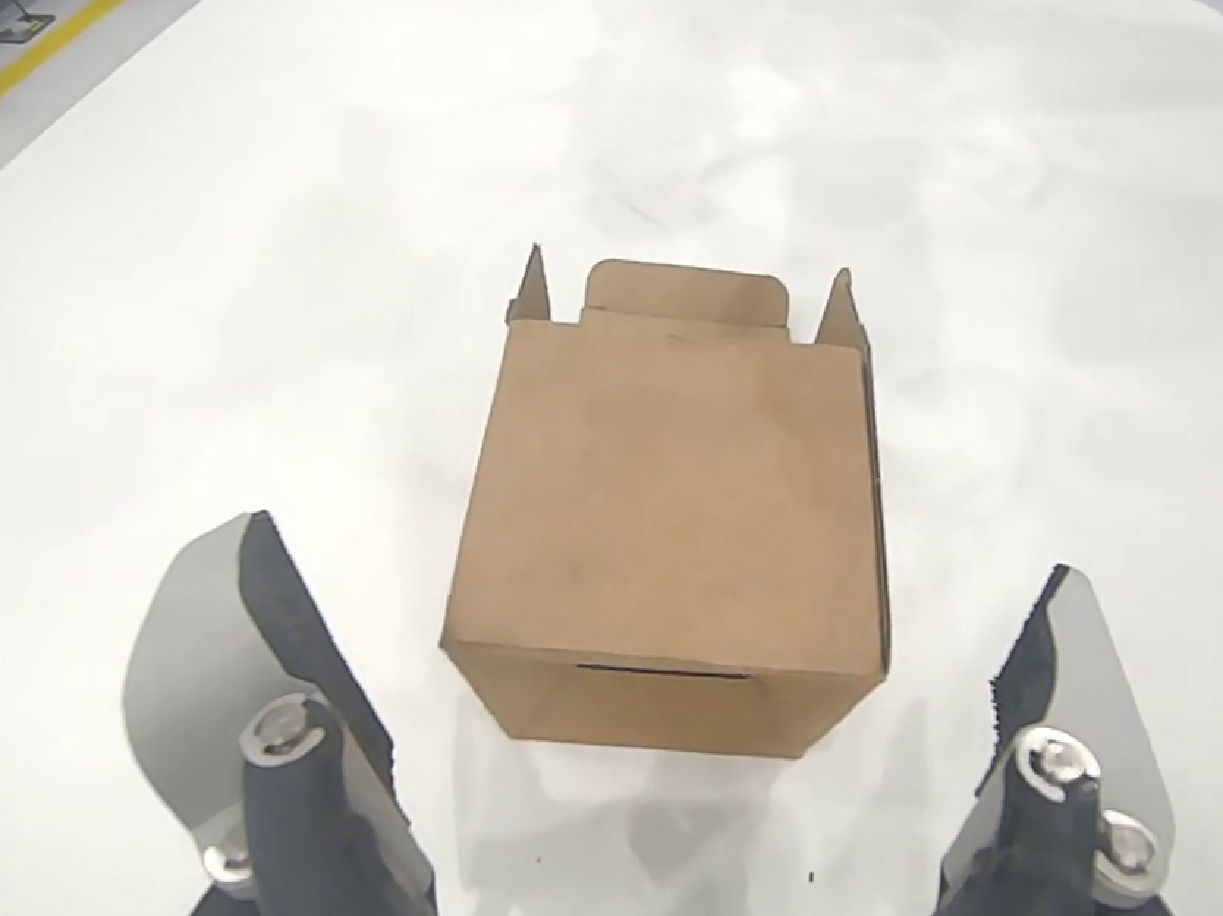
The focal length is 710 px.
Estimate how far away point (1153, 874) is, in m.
0.077
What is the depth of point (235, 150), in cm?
31.2
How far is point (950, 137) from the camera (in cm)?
34.1
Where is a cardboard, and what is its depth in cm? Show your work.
Position in the image: (669, 570)
Edge pixels: (473, 490), (881, 519)
Size in pixels = √((881 − 473)² + (519 − 490)²) = 409 px
Real size ≈ 8.2 cm
Distance = focal length × real size / size in pixels = 710 × 8.2 / 409 = 14.2 cm
